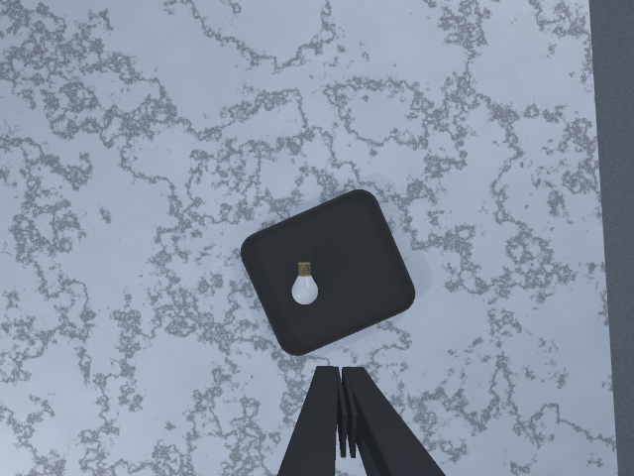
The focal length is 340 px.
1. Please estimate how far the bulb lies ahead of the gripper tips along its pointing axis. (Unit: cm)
18.4 cm
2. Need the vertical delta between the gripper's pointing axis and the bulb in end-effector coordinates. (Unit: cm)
Up: 1.1 cm
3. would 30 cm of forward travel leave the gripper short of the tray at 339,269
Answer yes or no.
No
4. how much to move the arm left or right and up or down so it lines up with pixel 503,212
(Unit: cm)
Right: 17.4 cm and up: 7.9 cm
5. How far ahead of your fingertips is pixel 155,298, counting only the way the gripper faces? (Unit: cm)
21.0 cm
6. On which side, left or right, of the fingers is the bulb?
Left
